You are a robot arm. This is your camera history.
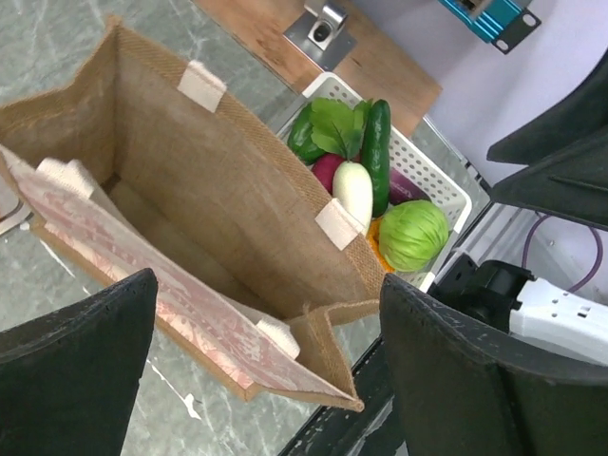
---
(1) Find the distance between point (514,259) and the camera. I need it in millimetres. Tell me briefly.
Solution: 745 mm.
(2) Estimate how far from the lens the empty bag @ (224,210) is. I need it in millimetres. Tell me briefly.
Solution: 457 mm from the camera.
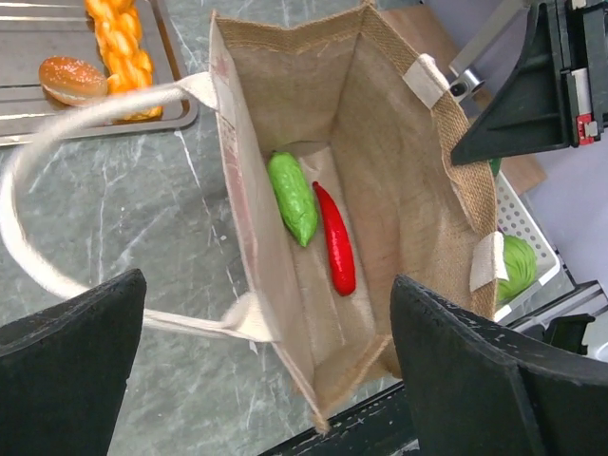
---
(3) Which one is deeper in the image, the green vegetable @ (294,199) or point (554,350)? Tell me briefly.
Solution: The green vegetable @ (294,199), I'd say.
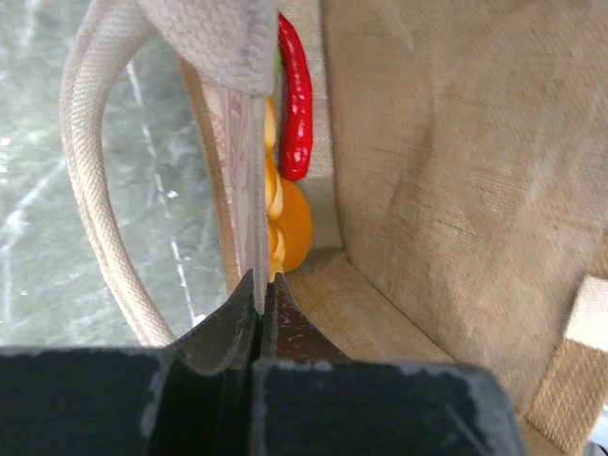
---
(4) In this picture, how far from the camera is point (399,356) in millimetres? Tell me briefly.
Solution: 272 mm, roughly.
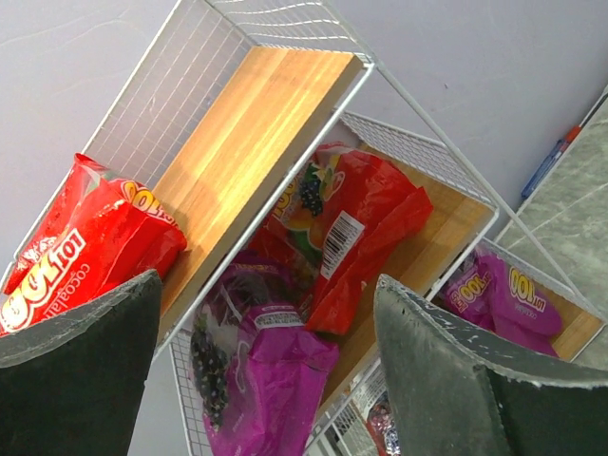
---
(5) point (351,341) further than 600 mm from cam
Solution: No
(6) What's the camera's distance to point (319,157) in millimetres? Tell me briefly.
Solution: Somewhere near 374 mm.
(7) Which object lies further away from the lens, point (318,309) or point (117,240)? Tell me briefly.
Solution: Probably point (318,309).
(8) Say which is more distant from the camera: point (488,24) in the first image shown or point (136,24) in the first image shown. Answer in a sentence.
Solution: Point (136,24) in the first image shown lies farther out.
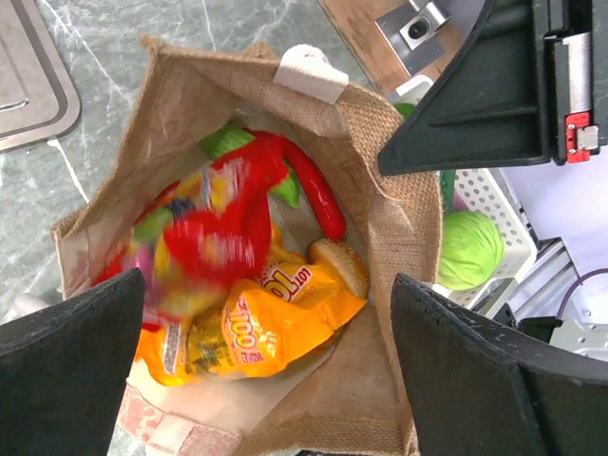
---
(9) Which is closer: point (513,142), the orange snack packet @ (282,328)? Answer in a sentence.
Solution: The nearer one is point (513,142).
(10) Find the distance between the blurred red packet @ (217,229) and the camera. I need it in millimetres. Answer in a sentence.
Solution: I'd say 320 mm.
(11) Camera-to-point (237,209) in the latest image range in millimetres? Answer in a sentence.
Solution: It's roughly 327 mm from the lens.
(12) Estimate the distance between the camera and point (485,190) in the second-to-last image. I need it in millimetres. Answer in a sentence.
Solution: The camera is 295 mm from point (485,190) in the second-to-last image.
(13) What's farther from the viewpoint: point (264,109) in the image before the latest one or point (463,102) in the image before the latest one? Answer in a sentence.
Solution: Point (463,102) in the image before the latest one is further away.
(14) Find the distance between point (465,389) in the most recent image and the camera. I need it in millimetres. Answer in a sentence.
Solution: It's about 87 mm away.
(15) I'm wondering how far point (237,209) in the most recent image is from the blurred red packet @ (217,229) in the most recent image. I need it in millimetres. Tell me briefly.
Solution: About 23 mm.
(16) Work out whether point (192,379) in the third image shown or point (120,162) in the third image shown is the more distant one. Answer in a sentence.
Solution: Point (120,162) in the third image shown is more distant.
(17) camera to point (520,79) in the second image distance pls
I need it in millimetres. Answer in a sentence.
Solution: Point (520,79) in the second image sits about 299 mm away.
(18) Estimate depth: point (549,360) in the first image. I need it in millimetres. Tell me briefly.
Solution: Looks like 75 mm.
